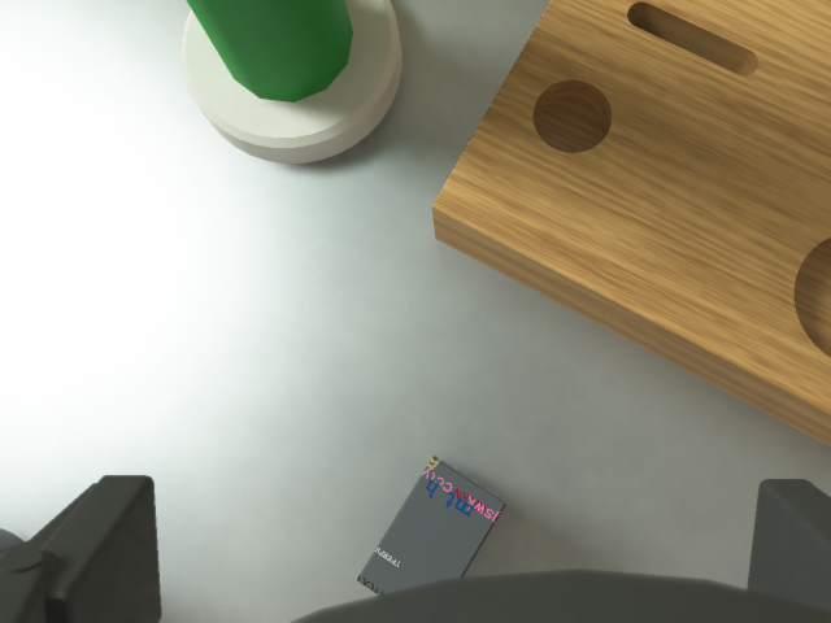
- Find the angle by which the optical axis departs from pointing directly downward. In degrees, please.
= 11
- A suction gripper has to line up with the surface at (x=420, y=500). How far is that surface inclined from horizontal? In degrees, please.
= 0
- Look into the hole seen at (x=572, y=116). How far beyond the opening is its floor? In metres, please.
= 0.02
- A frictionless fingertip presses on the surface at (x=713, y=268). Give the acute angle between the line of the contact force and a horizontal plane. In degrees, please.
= 90
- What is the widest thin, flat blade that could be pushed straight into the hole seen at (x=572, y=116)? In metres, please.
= 0.03
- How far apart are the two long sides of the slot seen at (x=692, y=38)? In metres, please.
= 0.01
